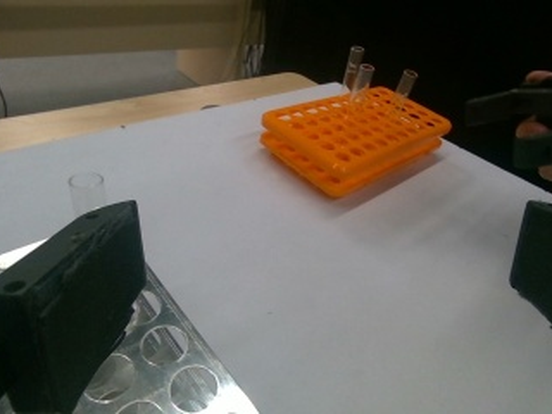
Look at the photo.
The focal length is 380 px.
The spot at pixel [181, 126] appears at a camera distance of 45.3cm.
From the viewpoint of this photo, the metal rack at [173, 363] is 15.8cm away.
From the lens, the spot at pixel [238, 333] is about 25.5cm away.
